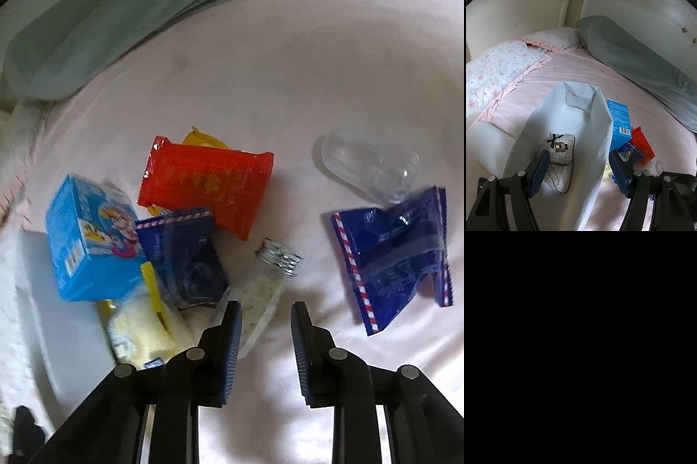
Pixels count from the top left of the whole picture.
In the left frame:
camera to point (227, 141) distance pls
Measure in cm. It's 23.5 cm away.
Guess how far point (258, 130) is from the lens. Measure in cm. Its depth is about 22.2 cm.
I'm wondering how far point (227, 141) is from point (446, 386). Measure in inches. 12.4 in
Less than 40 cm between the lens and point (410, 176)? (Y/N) Y
